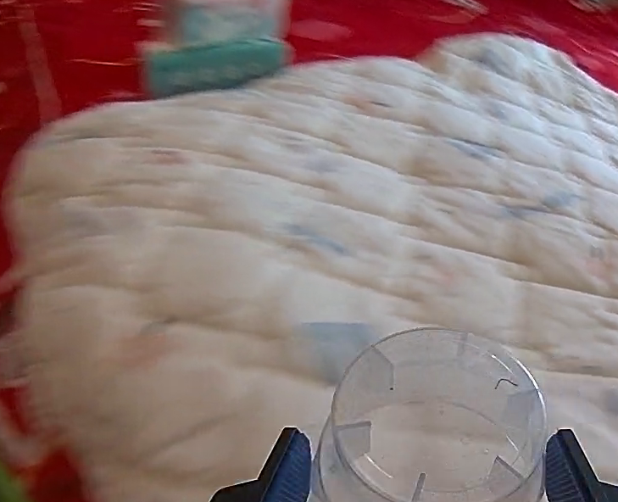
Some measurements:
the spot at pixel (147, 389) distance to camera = 236 mm
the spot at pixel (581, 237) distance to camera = 365 mm
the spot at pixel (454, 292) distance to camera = 311 mm
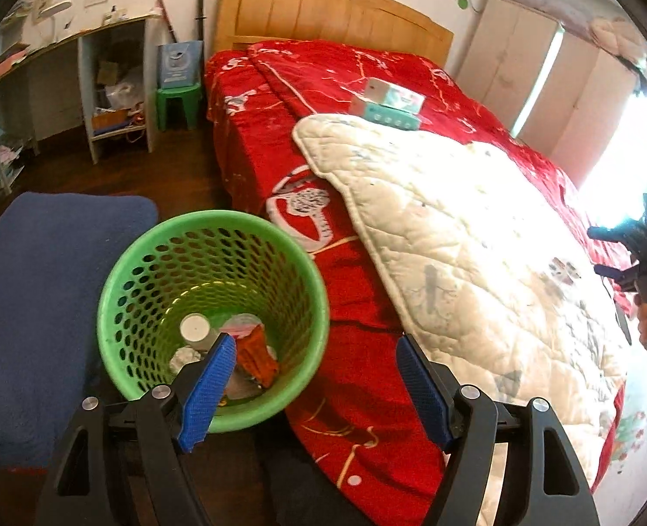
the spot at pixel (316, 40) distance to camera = 1142 mm
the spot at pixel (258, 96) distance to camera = 679 mm
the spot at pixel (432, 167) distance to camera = 414 mm
